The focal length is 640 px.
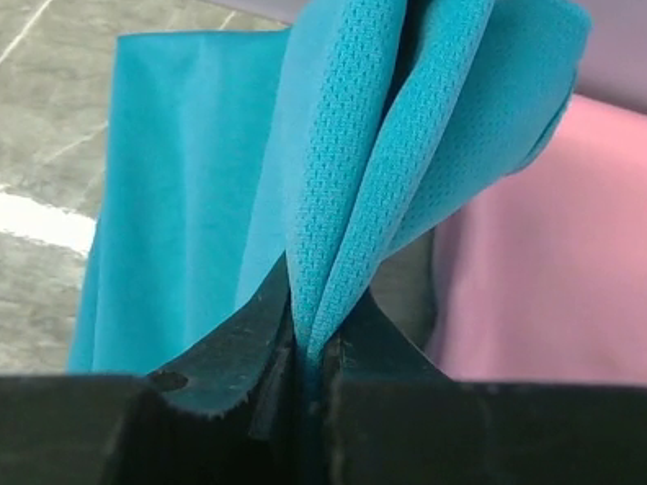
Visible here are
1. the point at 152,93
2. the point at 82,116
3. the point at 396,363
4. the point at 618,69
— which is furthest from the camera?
the point at 82,116

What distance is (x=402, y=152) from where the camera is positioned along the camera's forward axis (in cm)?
9.7

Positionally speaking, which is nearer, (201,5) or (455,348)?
(455,348)

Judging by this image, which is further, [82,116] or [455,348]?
[82,116]

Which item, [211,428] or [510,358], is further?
[510,358]

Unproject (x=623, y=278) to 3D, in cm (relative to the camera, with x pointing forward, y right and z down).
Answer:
(27.2, 12.8, 1.5)

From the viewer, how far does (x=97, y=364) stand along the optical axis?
0.278 m

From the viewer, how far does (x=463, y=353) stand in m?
0.267

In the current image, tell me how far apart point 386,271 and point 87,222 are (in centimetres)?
13.9

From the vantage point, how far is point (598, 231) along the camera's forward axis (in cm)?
27.3

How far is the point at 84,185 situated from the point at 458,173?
8.92 inches

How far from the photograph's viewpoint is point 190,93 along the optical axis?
0.896 feet

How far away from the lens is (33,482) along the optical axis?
0.106 feet

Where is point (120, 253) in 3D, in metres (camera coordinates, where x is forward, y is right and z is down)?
(0.275, -0.086, 0.004)

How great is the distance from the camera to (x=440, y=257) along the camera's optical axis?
28.4 cm

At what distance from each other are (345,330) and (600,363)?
8.23 inches

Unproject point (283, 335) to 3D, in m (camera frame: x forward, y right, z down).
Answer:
(0.096, -0.006, 0.013)

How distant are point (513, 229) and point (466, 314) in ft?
0.137

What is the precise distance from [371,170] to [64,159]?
0.242 meters

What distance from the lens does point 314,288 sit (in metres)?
0.100

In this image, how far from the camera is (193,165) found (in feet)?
0.869

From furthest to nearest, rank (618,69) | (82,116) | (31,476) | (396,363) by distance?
(82,116), (618,69), (396,363), (31,476)
